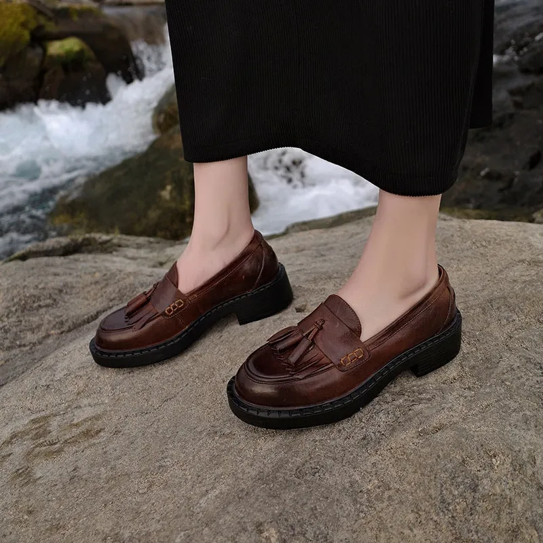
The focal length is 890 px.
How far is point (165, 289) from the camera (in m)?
1.076
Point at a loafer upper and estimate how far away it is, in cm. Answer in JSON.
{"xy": [334, 351], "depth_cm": 92.0}
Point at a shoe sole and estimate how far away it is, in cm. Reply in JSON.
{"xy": [363, 392], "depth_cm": 92.0}
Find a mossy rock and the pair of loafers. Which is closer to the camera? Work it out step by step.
Mossy rock: pixel (137, 195), depth: about 241.4 cm
Pair of loafers: pixel (293, 353), depth: about 92.4 cm
Compare the depths: 92.4 < 241.4
Closer to the camera: pair of loafers
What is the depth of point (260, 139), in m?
1.022
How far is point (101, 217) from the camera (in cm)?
243.5
